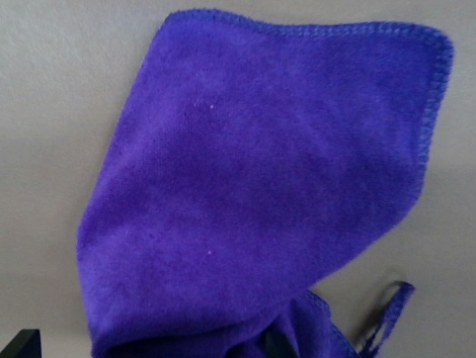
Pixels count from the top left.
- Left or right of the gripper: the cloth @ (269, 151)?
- right
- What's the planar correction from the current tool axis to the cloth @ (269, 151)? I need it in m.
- right by 0.049 metres and up by 0.080 metres
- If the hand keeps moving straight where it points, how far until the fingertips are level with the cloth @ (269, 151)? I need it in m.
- 0.012 metres
